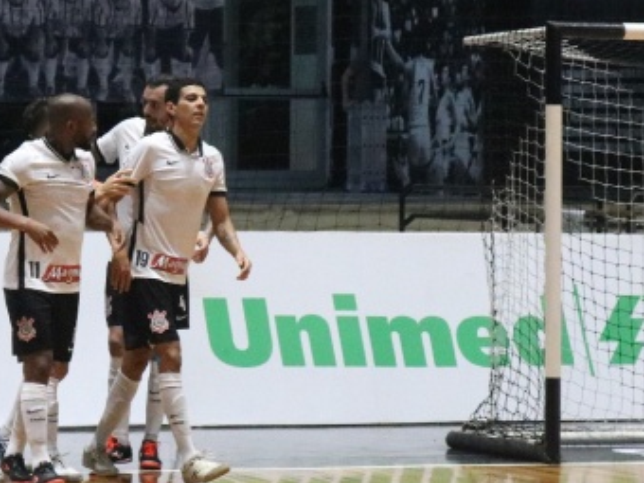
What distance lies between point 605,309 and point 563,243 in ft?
1.86

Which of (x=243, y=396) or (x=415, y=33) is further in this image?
(x=415, y=33)

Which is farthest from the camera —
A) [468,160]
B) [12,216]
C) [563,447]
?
[468,160]

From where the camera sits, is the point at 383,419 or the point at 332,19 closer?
the point at 383,419

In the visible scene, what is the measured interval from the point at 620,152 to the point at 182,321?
383 inches

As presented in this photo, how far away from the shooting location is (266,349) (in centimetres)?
1439

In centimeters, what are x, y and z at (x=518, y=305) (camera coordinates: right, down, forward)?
(121, 40, 1455)

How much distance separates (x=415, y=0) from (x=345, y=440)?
1227 cm

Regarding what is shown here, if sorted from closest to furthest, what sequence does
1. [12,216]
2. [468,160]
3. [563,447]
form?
1. [12,216]
2. [563,447]
3. [468,160]

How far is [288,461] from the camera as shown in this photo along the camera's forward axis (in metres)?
12.9

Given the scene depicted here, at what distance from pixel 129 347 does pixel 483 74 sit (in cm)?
1278

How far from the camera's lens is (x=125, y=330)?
11.9 m

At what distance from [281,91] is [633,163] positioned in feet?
13.2

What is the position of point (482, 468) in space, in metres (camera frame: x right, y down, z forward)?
(0.87, 1.24, 12.73)

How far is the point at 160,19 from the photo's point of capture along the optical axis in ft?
62.5

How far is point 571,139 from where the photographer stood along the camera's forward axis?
20.6 meters

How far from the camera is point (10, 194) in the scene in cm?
1149

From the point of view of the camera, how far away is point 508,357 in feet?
47.5

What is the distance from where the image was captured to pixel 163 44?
1907 cm

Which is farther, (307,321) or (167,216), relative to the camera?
(307,321)

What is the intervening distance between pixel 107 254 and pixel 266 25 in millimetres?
11131

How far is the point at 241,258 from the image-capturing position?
11.9m

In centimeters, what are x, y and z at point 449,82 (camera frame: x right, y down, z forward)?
(133, -167, 2462)
